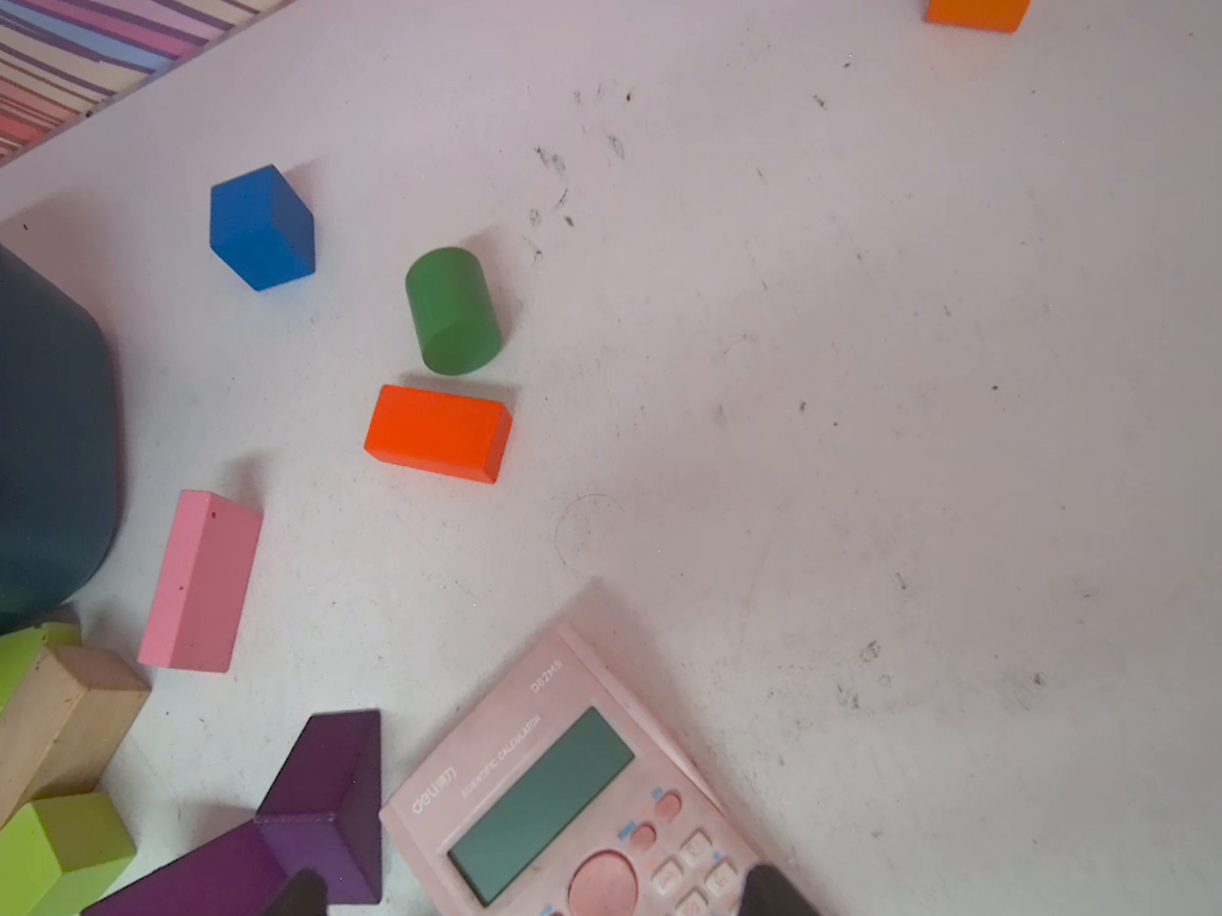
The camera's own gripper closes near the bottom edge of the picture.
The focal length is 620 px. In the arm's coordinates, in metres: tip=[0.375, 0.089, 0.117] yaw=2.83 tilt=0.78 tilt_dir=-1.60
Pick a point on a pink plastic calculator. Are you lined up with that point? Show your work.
Pink plastic calculator: pixel (537, 802)
Where the gripper would land if lowered vertically: (619, 829)
Offset right in the image: about -0.024 m
Offset up in the image: about 0.007 m
Image right, in the arm's axes = (cos(yaw), sin(yaw)) = (cos(2.83), sin(2.83)) = (-0.952, 0.307)
Image up, in the arm's axes = (-sin(yaw), cos(yaw)) = (-0.307, -0.952)
Move = offset right * image right + offset up * image up = -0.024 * (-0.952, 0.307) + 0.007 * (-0.307, -0.952) = (0.021, -0.014) m
Target = tip + move = (0.375, 0.089) + (0.021, -0.014) = (0.396, 0.075) m
Distance to move = sqrt(0.021^2 + (-0.014)^2) = 0.025 m
Lined up (within 0.02 m)? 0.025 >= 0.02, so no
